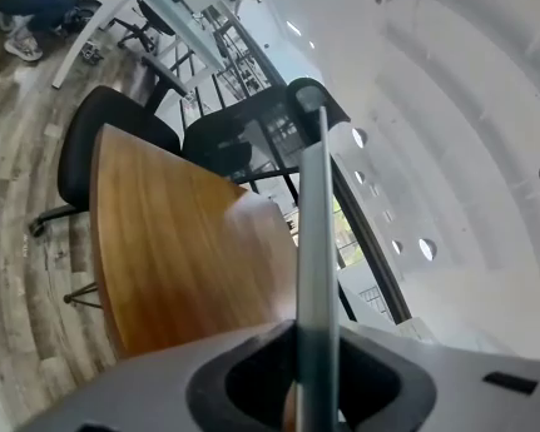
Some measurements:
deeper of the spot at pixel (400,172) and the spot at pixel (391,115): the spot at pixel (400,172)
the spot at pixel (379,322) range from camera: 1.761 metres
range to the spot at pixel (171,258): 0.231 metres
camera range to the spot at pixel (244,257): 0.373 metres
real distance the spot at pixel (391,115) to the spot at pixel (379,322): 4.628 metres
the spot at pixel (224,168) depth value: 0.718 metres
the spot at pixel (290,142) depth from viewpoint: 0.679 metres
